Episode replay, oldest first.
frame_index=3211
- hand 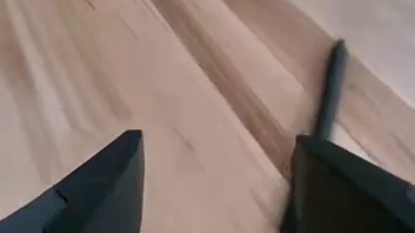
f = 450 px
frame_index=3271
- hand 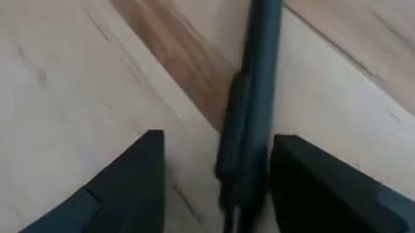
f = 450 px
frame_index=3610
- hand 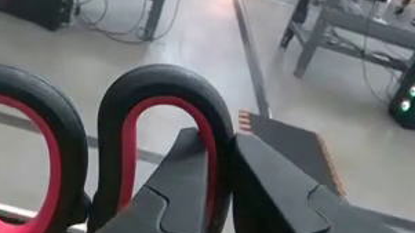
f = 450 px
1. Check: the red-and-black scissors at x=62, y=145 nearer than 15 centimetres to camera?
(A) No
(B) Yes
B
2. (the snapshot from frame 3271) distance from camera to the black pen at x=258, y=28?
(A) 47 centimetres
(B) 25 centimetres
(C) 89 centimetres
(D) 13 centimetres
D
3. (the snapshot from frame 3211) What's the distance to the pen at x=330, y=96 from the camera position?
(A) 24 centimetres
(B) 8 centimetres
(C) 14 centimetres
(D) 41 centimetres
A
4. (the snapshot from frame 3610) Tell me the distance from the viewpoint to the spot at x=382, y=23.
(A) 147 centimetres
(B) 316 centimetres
B
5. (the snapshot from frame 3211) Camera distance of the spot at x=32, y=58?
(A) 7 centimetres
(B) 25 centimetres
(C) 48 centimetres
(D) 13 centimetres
B
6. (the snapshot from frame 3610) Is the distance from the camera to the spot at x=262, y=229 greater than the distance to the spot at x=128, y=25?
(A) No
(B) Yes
A
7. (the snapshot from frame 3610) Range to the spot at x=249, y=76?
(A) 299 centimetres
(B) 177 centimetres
A
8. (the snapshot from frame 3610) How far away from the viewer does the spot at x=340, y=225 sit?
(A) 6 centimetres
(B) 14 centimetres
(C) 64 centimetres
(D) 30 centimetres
A
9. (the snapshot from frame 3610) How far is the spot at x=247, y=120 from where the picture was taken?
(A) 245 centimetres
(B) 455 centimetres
A
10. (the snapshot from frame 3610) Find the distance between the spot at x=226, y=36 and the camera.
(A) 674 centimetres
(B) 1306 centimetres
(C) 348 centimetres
C
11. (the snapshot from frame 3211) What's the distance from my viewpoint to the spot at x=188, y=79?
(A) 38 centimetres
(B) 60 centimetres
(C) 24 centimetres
C
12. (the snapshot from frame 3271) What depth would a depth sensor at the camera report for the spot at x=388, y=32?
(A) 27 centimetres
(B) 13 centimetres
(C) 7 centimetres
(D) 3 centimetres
B
